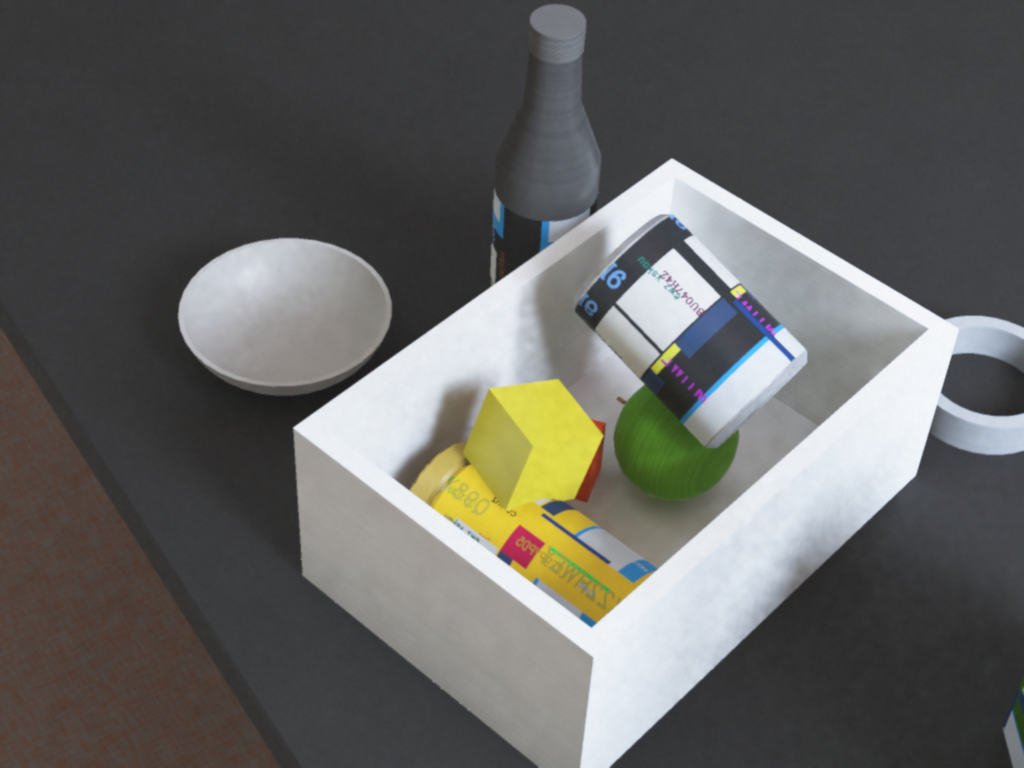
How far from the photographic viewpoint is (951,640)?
1.026 m

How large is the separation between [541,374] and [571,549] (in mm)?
163

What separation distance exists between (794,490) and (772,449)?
6.29 inches

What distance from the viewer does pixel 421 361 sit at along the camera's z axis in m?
0.990

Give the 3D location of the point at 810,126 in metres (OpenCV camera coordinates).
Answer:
(0.209, -0.180, 1.329)

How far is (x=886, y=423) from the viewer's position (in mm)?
1012

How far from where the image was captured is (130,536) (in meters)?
2.103

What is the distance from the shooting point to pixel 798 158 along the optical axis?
1.304 metres

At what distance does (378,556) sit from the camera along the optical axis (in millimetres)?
961

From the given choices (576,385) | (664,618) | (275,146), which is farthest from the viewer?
(275,146)

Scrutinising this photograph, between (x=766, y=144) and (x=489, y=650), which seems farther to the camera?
(x=766, y=144)

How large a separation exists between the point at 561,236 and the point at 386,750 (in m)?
0.310

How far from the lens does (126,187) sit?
125.5cm

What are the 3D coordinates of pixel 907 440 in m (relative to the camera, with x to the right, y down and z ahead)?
(0.221, 0.032, 1.058)

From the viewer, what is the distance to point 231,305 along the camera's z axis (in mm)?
1166

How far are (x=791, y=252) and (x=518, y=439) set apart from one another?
8.19 inches

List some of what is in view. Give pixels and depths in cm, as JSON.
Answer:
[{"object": "bottle", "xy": [545, 147], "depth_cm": 104.7}, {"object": "can", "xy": [688, 329], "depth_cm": 97.6}]

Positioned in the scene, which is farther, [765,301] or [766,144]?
[766,144]
